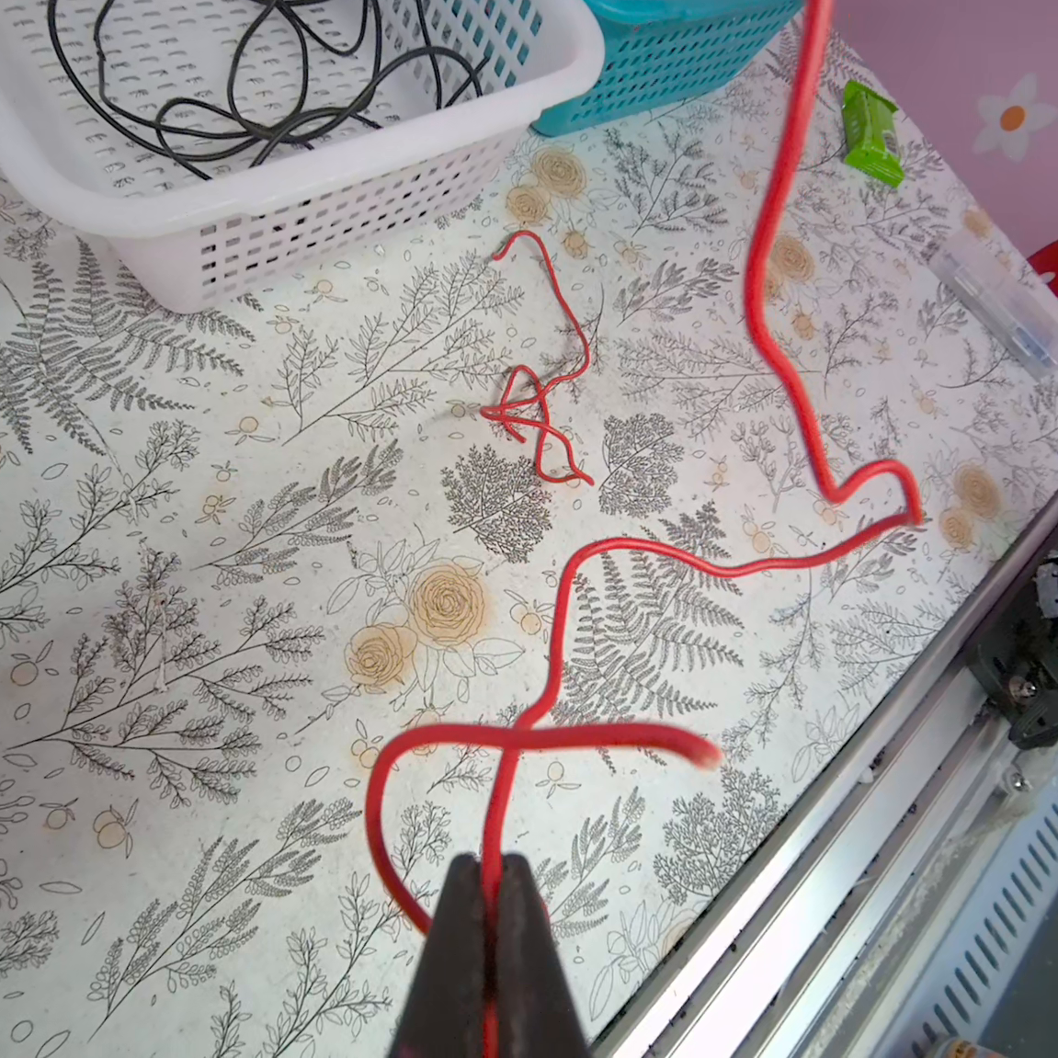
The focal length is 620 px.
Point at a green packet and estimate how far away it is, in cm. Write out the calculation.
Pixel: (873, 137)
Endpoints: (869, 87), (874, 177)
Apparent size = √((874 − 869)² + (177 − 87)²) = 90 px
Actual size ≈ 7.6 cm
Depth = focal length × actual size ÷ apparent size = 620 × 7.6 ÷ 90 = 52.4 cm
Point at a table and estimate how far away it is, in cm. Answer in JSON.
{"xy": [115, 623], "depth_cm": 25.9}
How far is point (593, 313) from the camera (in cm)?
37.6
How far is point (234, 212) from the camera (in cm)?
21.7
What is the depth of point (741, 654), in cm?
33.4
